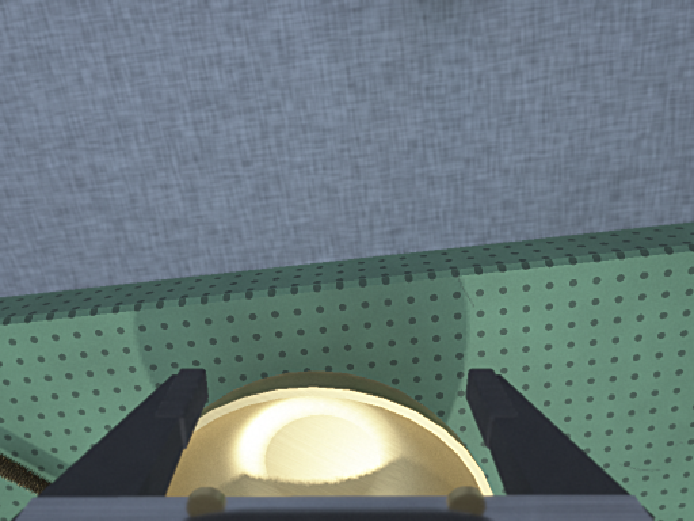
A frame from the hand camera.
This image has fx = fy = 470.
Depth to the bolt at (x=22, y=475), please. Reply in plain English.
Approximately 19.4 cm.
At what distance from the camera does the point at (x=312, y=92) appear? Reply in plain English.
Roughly 75.9 cm.
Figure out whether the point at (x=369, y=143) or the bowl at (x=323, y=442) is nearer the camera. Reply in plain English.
The bowl at (x=323, y=442), it seems.
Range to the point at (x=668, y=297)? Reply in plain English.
17.6 cm.
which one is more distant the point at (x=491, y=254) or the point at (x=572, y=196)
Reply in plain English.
It's the point at (x=572, y=196).
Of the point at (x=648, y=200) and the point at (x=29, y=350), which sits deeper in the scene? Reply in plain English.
The point at (x=648, y=200), it's more distant.
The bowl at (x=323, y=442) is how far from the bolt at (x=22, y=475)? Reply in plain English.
They're about 12.6 cm apart.
